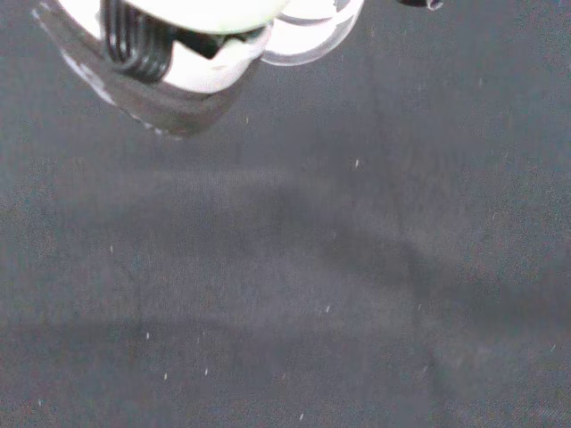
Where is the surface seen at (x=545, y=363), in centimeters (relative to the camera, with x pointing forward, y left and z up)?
(22.6, -10.6, -6.1)

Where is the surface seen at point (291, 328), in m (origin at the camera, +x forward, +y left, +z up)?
(0.225, -0.001, -0.047)

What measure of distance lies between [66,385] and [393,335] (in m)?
0.129

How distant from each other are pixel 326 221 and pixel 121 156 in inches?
4.20

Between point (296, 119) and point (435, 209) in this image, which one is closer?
point (435, 209)

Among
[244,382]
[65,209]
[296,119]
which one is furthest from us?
[296,119]

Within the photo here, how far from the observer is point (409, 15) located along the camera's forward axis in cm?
36.2

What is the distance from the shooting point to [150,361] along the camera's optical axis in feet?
0.696

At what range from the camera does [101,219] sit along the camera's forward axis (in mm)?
249

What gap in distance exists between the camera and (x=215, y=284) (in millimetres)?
234

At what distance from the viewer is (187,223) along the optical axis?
25.1 cm

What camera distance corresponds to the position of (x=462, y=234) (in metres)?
0.260

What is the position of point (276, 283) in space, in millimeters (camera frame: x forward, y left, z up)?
(237, 5, -30)

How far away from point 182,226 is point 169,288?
1.25 inches

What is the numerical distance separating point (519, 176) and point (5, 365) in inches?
9.92

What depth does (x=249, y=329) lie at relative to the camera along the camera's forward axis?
0.731 ft

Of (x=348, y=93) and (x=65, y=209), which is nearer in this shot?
(x=65, y=209)

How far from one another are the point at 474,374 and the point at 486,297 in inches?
1.47

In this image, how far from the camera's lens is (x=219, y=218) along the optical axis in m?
0.254

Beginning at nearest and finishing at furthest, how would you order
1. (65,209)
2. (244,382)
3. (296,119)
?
(244,382) → (65,209) → (296,119)

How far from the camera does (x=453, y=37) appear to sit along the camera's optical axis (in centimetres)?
35.2

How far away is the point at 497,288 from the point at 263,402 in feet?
0.380

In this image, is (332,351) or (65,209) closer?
(332,351)
